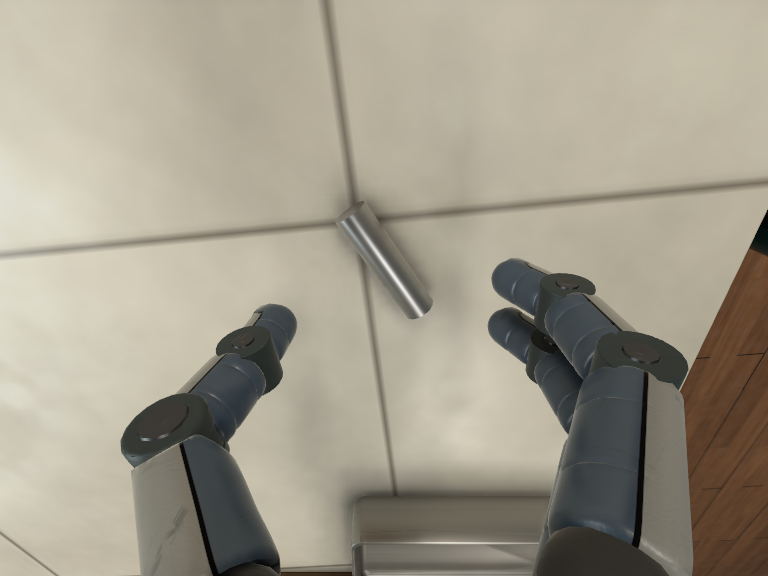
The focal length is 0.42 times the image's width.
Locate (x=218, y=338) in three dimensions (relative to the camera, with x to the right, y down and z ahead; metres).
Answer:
(-0.094, 0.029, 0.191)

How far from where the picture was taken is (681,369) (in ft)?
0.203

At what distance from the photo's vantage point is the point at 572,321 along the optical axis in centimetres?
8.0

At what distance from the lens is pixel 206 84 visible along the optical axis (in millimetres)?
129

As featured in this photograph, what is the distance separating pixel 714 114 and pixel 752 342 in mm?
1838

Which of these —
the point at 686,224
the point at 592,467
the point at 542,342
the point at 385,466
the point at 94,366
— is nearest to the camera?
the point at 592,467

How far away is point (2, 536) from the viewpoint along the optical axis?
0.300 meters

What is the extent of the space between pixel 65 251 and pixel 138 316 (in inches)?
1.73

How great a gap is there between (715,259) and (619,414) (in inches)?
6.86

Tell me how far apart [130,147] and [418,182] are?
0.399ft

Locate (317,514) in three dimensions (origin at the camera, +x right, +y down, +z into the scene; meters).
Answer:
(-0.056, 0.192, 0.286)

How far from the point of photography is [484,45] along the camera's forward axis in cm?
12.4

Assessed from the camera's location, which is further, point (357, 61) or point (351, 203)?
point (351, 203)

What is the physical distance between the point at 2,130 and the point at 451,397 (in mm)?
252

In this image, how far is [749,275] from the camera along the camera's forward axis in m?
1.201

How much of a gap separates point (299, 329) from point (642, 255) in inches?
7.11

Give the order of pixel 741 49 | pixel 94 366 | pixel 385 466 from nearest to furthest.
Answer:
pixel 741 49
pixel 94 366
pixel 385 466

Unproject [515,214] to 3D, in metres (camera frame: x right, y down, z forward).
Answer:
(0.061, -0.034, 0.156)

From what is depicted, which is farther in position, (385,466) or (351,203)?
(385,466)

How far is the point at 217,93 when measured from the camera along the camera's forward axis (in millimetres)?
131

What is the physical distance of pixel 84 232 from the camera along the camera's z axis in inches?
6.26

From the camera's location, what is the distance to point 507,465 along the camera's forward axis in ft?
0.830

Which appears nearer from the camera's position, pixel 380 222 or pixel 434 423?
pixel 380 222
